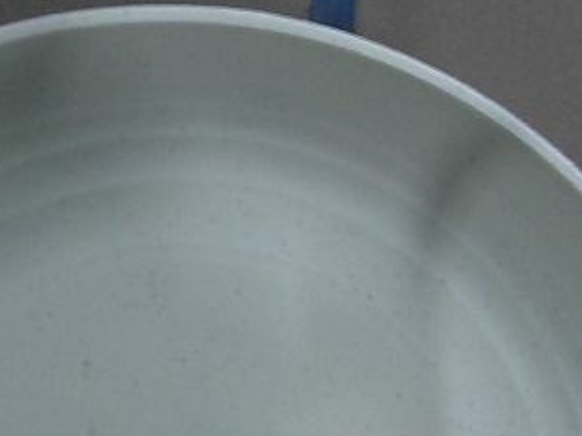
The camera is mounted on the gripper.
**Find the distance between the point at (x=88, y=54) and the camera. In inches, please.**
The point at (x=88, y=54) sits about 5.8in away.

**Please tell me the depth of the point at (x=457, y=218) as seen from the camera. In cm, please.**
Close to 16.6cm.

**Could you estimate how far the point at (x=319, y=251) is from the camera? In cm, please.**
17.1cm.

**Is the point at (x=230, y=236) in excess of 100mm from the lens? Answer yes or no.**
yes

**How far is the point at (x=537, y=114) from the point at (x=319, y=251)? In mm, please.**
It comes to 53mm.

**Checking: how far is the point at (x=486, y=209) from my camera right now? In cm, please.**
It's about 16.4cm away.

